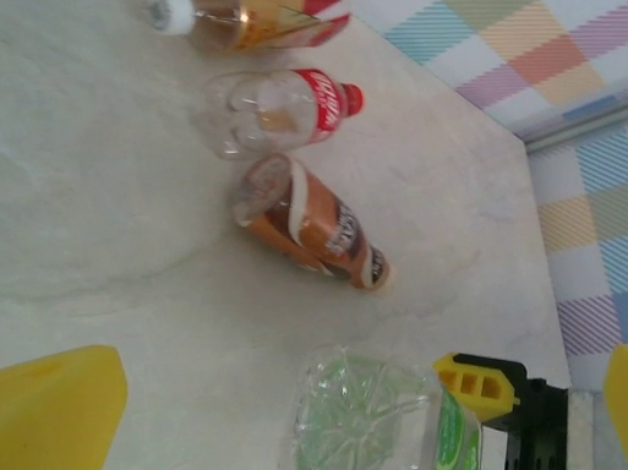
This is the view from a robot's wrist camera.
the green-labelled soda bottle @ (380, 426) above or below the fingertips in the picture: Below.
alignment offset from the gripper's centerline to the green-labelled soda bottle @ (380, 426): 0.01 metres to the right / 0.10 metres down.
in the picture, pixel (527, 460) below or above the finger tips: Below.
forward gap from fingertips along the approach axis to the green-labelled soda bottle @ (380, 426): 0.06 metres.
